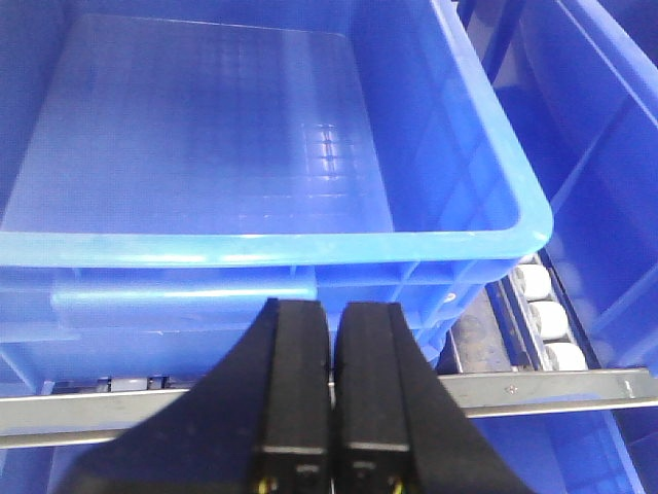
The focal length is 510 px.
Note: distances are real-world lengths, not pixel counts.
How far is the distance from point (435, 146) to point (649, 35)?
1.638 feet

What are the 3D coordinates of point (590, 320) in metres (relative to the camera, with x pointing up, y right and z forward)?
(-0.074, 0.210, 0.392)

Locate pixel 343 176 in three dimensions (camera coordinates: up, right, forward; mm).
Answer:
(43, 24, 461)

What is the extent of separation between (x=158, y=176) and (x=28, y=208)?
0.100m

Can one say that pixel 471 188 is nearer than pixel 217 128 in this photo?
Yes

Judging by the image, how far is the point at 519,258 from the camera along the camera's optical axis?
24.1 centimetres

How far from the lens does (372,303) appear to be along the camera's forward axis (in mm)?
122

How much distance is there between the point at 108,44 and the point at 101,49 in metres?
0.011

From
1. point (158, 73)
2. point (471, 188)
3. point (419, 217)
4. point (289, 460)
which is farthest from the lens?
point (158, 73)

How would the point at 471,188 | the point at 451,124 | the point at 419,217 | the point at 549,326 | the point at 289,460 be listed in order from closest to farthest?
1. the point at 289,460
2. the point at 471,188
3. the point at 451,124
4. the point at 419,217
5. the point at 549,326

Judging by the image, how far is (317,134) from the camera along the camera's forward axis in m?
0.493

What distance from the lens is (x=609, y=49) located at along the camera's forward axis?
0.357 metres

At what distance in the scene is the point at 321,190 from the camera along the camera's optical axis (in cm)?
44.8

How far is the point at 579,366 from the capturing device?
1.276ft

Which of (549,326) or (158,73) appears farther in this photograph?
(158,73)

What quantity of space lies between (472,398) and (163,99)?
1.246 ft

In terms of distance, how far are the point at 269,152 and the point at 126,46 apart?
208 millimetres

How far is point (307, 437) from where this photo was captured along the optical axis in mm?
76

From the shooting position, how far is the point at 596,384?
1.118ft

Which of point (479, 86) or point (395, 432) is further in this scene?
point (479, 86)

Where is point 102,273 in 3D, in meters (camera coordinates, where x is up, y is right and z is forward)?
(-0.020, -0.088, 0.208)

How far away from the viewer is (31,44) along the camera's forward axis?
445 millimetres

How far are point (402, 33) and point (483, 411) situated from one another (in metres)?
0.300
